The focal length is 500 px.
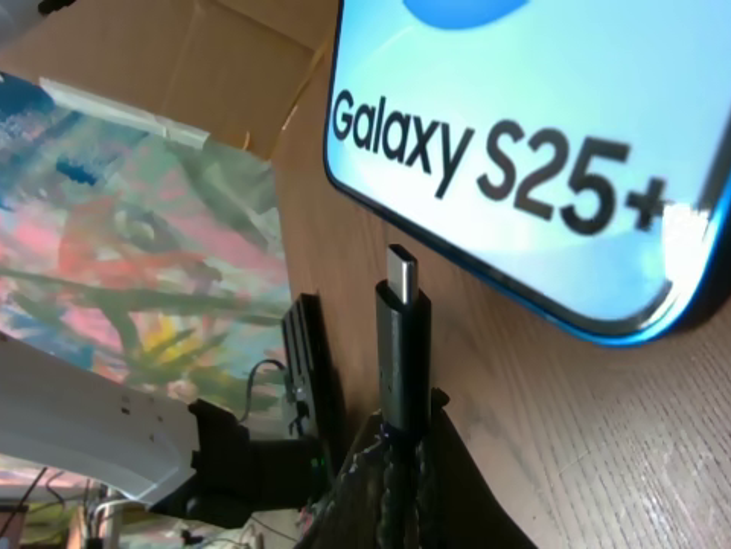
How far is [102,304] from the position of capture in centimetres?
109.2

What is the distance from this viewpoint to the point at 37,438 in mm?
314

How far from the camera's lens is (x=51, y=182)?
2.744 ft

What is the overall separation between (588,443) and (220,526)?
297 mm

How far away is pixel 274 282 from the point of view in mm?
1154

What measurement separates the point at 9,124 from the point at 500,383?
31.38 inches

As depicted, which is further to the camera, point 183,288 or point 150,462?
point 183,288

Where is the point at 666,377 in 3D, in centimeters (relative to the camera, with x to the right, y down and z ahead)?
(15.7, 5.4, 24.8)

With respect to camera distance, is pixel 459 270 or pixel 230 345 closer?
pixel 459 270

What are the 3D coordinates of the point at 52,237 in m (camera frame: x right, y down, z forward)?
(-0.567, -0.068, 0.925)

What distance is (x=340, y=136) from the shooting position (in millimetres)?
90

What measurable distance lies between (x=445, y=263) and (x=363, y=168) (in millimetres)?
342

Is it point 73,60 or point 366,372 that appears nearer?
point 366,372

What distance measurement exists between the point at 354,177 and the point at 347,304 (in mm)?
456

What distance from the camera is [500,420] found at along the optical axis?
335mm

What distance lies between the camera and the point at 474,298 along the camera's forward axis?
378 millimetres

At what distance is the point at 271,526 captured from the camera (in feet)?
1.467
